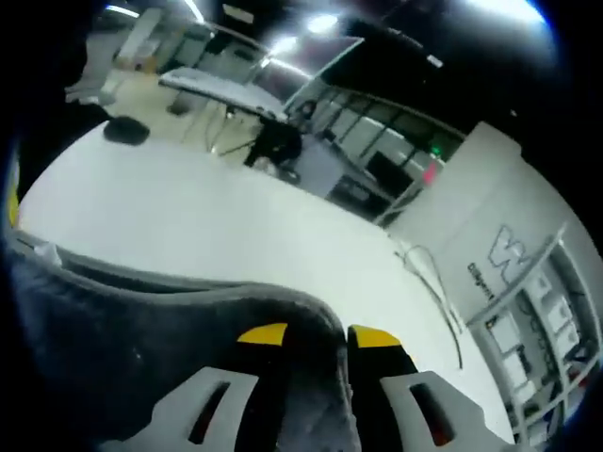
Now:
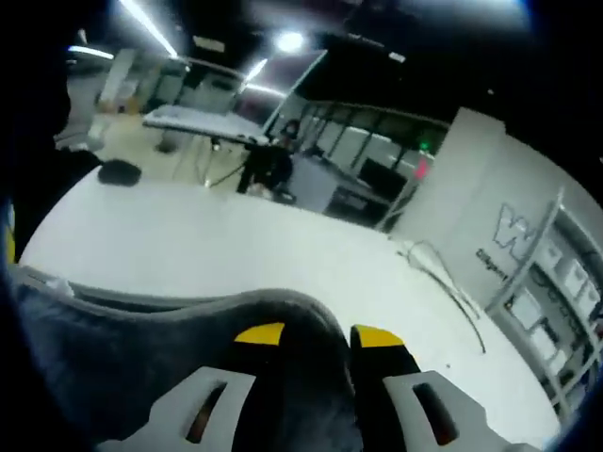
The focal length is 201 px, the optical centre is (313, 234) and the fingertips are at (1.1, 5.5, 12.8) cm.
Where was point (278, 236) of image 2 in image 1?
[276, 219]
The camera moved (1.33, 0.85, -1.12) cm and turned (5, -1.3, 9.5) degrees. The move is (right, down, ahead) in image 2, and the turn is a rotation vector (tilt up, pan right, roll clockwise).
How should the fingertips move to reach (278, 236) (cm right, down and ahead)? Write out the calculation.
Match in image 1: (276, 219)
Lens distortion: small
With the camera's turn undone = (276, 219) rotated by (-5, 1.3, -9.5) degrees = (280, 242)
Shift in y = 242 - 236 = 6 px, too small to triangulate
Estimated depth ≈ 34.5 cm
Right of the camera = (x - centre x) * depth / focal length = (278 - 313) * 34.5 / 201 = -6.0 cm
Down from the camera = (y - centre y) * depth / focal length = (236 - 234) * 34.5 / 201 = 0.3 cm
From the fingertips = (right, down, depth) - fingertips = (-6.0, 0.3, 34.5) - (1.1, 5.5, 12.8) = (-7.1, -5.2, 21.7) cm
Would the fingertips close on that exact spot? no
